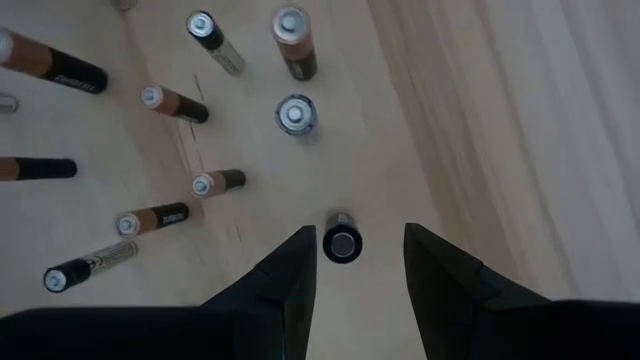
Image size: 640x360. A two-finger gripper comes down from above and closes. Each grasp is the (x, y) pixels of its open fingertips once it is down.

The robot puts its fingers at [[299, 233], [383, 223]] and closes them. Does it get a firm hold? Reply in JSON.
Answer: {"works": true}

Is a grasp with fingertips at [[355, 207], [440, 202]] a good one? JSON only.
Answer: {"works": false, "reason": "finger_hits_object"}

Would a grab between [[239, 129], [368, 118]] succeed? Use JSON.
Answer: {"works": true}

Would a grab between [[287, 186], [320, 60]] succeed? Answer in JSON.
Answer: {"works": false, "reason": "blocked"}

